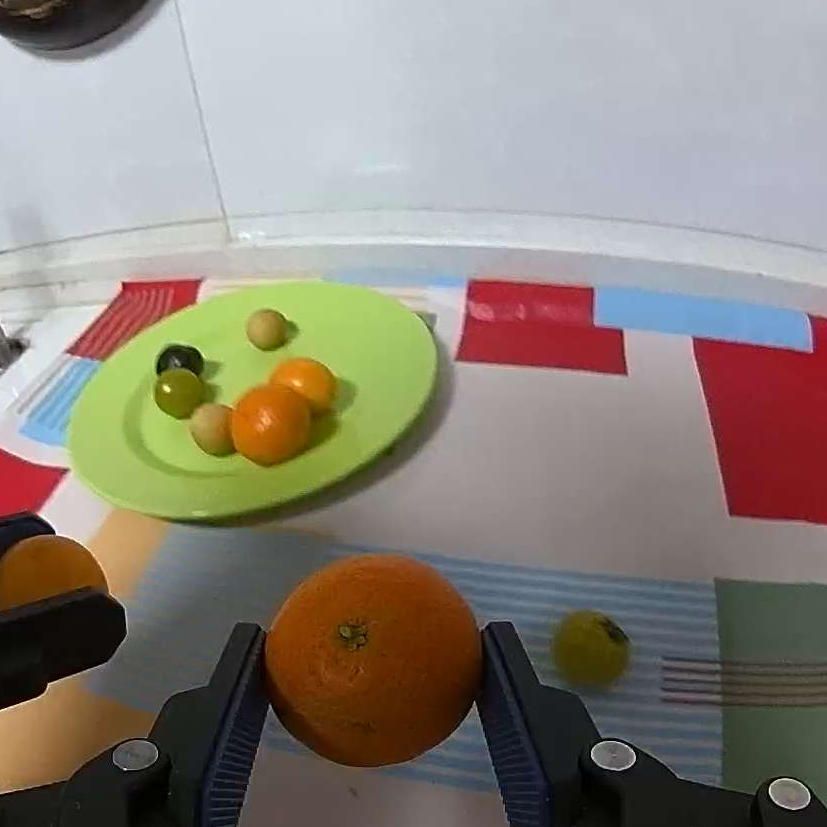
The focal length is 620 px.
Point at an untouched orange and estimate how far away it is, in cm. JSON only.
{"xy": [371, 653], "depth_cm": 9.7}
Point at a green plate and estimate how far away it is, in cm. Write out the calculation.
Position in the image: (132, 450)
Opposite edges: (71, 459), (433, 339)
Size in the image = sqrt((433 - 71)**2 + (459 - 339)**2) = 381 px
True size ~ 21.4 cm
Distance = focal length * true size / size in the image = 620 * 21.4 / 381 = 34.8 cm
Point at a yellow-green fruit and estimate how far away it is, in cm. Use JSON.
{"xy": [588, 644], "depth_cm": 19.5}
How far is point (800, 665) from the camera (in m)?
0.193
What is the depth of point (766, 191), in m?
0.306
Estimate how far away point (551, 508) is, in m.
0.271
